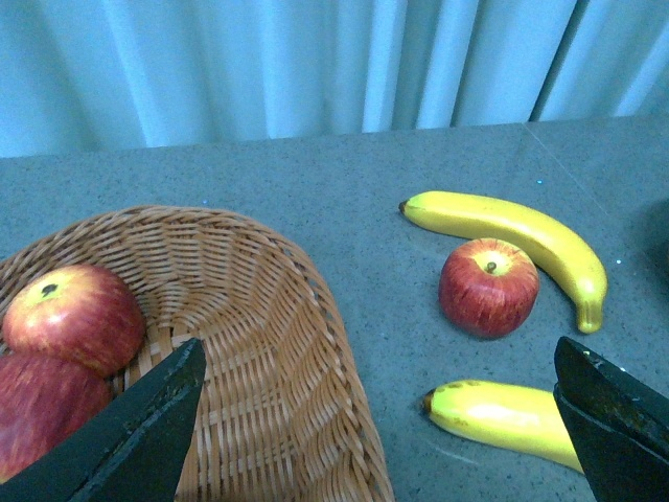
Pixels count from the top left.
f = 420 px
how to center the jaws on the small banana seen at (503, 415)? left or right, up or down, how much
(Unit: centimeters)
Right by 9.1 centimeters, then down by 13.4 centimeters
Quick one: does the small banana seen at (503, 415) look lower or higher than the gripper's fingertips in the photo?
Lower
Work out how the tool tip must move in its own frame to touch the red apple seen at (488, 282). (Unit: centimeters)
Right by 9.5 centimeters, then down by 8.5 centimeters, then forward by 15.6 centimeters
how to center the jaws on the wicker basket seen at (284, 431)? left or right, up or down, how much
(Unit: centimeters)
Left by 3.9 centimeters, then down by 15.0 centimeters
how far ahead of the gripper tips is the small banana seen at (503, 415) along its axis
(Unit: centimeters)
8.8 centimeters
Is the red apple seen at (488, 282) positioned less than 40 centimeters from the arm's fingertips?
Yep
